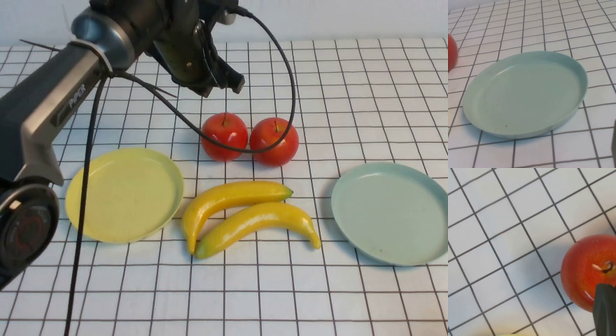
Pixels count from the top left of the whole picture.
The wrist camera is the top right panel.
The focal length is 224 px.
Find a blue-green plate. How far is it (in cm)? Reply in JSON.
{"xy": [483, 119], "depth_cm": 34.3}
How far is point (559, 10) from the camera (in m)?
0.622
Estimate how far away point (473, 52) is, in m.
0.511
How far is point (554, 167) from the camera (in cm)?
26.7
